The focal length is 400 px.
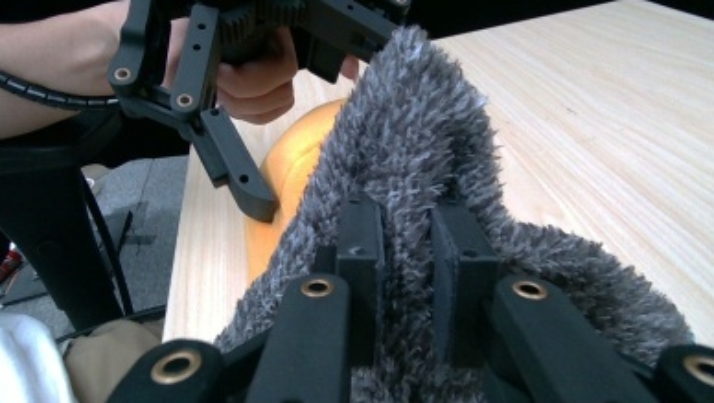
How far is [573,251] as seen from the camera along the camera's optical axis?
95 mm

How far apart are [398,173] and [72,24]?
29.1 centimetres

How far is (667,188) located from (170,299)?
0.335 metres

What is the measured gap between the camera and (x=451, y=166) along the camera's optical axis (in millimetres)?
97

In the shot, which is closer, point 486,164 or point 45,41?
point 486,164

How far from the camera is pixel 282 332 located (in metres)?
0.059

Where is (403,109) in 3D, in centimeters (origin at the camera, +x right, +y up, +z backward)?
(1.1, 2.1, -9.2)

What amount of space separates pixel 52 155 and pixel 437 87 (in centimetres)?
35.1

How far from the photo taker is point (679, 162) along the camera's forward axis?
11.19 inches

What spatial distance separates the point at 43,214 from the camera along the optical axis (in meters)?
0.395

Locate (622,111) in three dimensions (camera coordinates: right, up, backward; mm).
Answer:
(232, 79, -343)

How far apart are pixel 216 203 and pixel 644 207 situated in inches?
12.05

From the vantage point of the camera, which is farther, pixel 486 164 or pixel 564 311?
pixel 486 164

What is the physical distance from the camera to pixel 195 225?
0.301 m

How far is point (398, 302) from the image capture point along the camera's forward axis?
8.8 cm

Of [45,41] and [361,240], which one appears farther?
[45,41]

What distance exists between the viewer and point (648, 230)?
0.795ft
